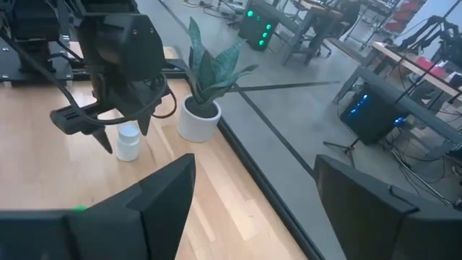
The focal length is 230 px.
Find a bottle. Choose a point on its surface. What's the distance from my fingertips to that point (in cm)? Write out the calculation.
Where the fingertips would meet: pixel (254, 169), depth: about 10.9 cm
Bottle: pixel (128, 141), depth: about 43.4 cm
Forward = object depth - fingertip depth = 43.4 - 10.9 = 32.5 cm
Right of the fingertips: about -20.3 cm
Down from the fingertips: about 0.4 cm
Total distance = sqrt(forward^2 + right^2 + down^2) = sqrt(32.5^2 + (-20.3)^2 + 0.4^2) = 38.3 cm
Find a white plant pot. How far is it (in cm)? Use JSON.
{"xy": [200, 119], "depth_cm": 52.2}
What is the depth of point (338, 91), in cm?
364.0
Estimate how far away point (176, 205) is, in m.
0.081
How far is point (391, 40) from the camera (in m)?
3.140
